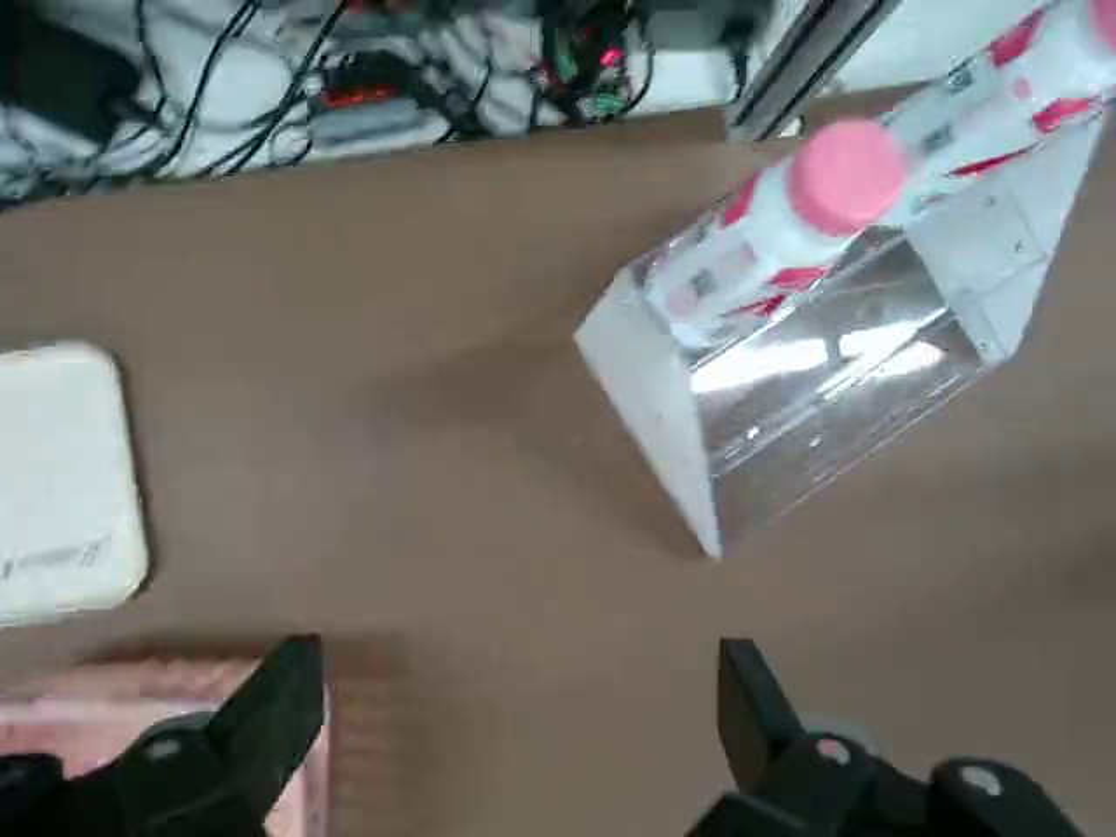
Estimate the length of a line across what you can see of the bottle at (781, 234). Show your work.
Physical size ≈ 5.2 cm
Edges: (744, 184), (817, 282)
Size in pixels = √((817 − 744)² + (282 − 184)²) = 122 px
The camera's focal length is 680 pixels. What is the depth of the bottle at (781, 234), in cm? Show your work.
Distance from the camera = focal length × physical size / size in pixels = 680 × 5.2 / 122 = 29.0 cm
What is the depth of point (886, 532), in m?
0.644
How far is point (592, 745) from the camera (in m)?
0.597
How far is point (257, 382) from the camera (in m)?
0.591
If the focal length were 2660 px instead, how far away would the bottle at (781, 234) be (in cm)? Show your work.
Distance from the camera = focal length × physical size / size in pixels = 2660 × 5.2 / 122 = 113.4 cm
